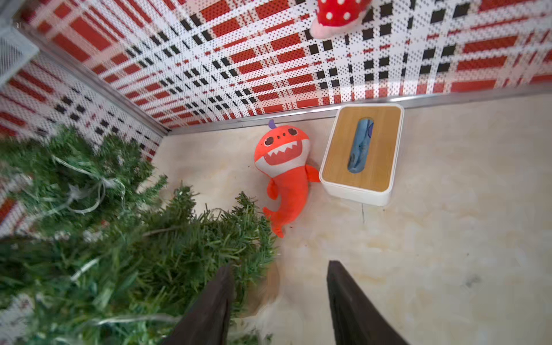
1. If my eyes are on the orange shark plush and I'm where the camera is, should I glance left or right to spot the tree?
left
2. If this photo were turned upside down, would the orange shark plush show up to the right or left of the tree?
left
3. Suppose someone insists the orange shark plush is not closer to the camera than the tree. Are they right or wrong?
right
4. If the image were flipped top to bottom before planning, on which side, right or left, would the wood-lidded tissue box seen at 361,155 appear?
right
5. Suppose the orange shark plush and the tree traded spots. Would the orange shark plush then be farther from the camera than the tree?
no
